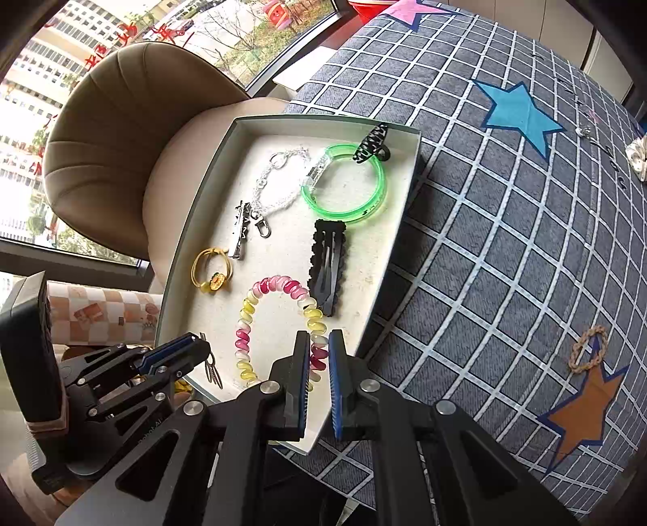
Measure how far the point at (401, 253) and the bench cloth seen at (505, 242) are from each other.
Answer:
around 9.9 cm
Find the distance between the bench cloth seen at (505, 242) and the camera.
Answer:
around 16.9 cm
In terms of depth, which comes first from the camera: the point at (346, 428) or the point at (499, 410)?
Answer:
the point at (346, 428)
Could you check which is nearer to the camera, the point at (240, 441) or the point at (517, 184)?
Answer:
the point at (240, 441)
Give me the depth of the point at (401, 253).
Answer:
around 20.1 cm
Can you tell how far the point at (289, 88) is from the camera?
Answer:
around 74.6 cm
